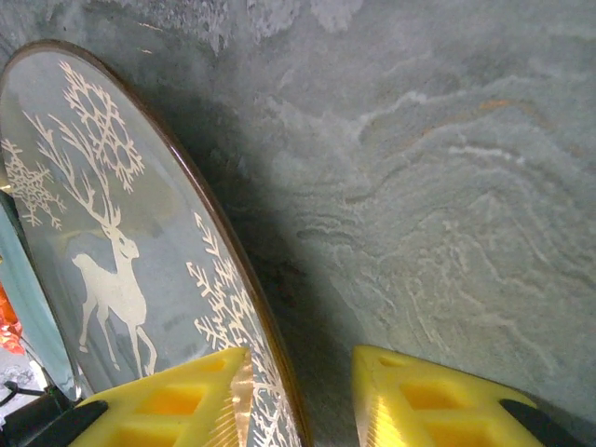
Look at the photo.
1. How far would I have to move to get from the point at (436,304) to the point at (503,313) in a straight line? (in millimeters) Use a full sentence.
The distance from the point at (436,304) to the point at (503,313) is 12 mm.
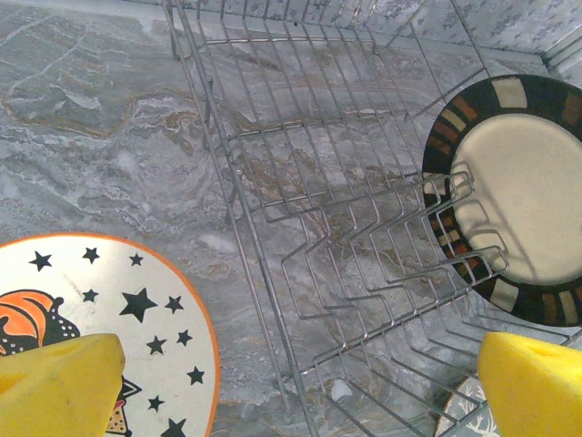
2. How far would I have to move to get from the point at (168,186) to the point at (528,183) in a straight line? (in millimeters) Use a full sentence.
The distance from the point at (168,186) to the point at (528,183) is 320 mm.
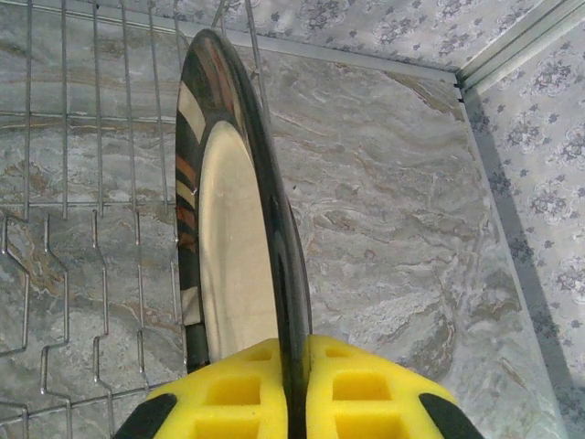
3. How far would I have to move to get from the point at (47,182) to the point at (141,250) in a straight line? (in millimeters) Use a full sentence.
The distance from the point at (47,182) to the point at (141,250) is 97 mm.
